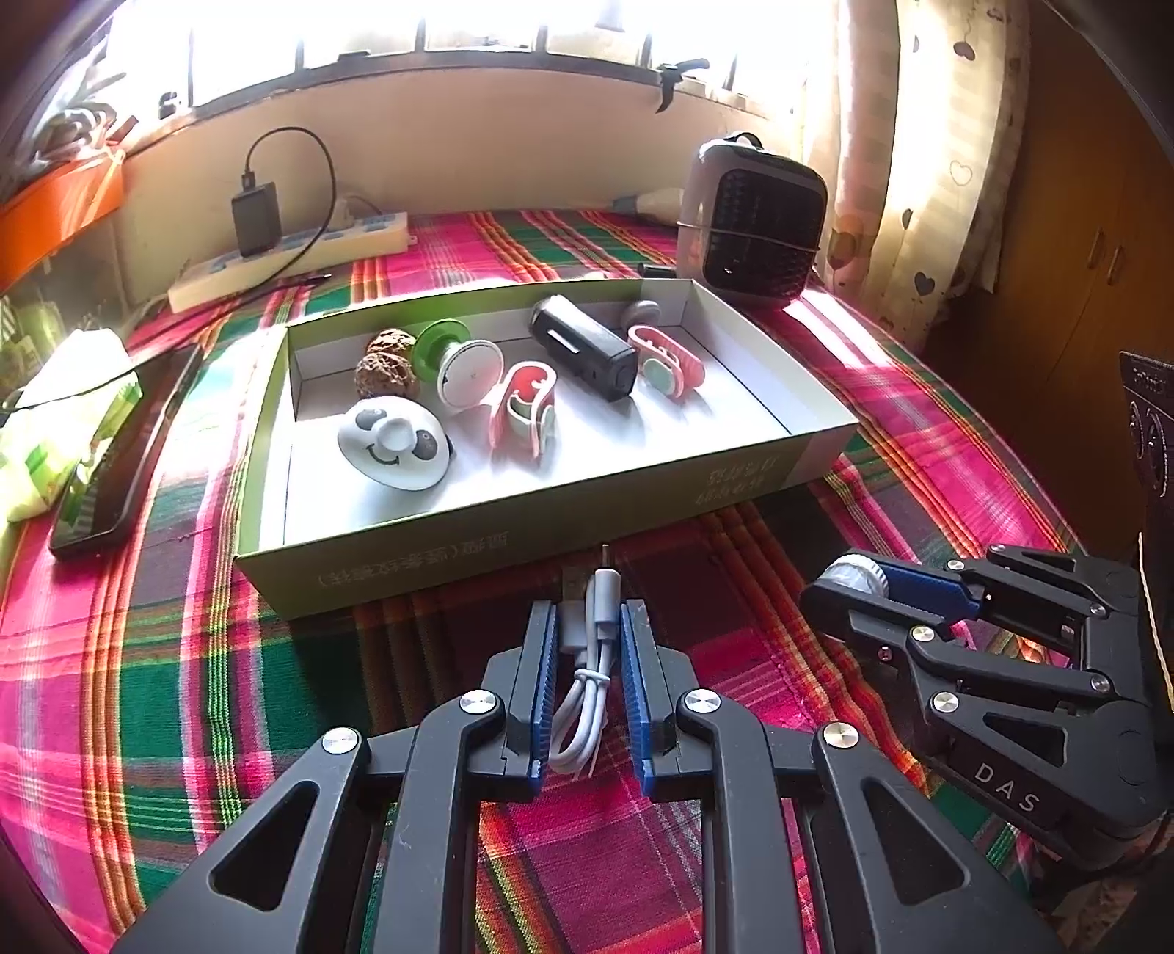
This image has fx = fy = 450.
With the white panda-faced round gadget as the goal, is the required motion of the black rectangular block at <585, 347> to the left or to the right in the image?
left
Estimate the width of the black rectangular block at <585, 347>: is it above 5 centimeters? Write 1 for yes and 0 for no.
0
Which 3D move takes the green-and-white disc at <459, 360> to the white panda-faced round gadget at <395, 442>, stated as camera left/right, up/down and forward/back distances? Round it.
left: 2 centimeters, down: 4 centimeters, back: 3 centimeters
